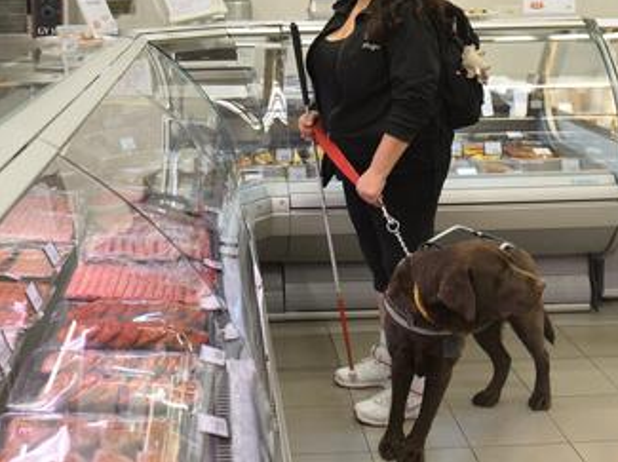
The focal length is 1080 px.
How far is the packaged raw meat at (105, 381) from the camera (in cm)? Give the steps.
Edges: (16, 386), (201, 386)
True size: about 35.3 cm
Size in the image = 201 - 16 = 185 px
Depth = focal length * true size / size in the image = 1080 * 35.3 / 185 = 206.1 cm
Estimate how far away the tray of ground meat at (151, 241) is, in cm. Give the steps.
Edges: (85, 240), (210, 240)
True size: about 31.5 cm
Size in the image = 210 - 85 = 125 px
Depth = focal length * true size / size in the image = 1080 * 31.5 / 125 = 272.2 cm
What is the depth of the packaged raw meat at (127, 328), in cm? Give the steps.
Edges: (67, 323), (208, 331)
True size: about 30.4 cm
Size in the image = sqrt((208 - 67)^2 + (331 - 323)^2) = 141 px
Depth = focal length * true size / size in the image = 1080 * 30.4 / 141 = 232.9 cm
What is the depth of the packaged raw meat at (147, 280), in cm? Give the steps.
Edges: (67, 287), (210, 291)
True size: about 34.0 cm
Size in the image = sqrt((210 - 67)^2 + (291 - 287)^2) = 143 px
Depth = focal length * true size / size in the image = 1080 * 34.0 / 143 = 256.8 cm
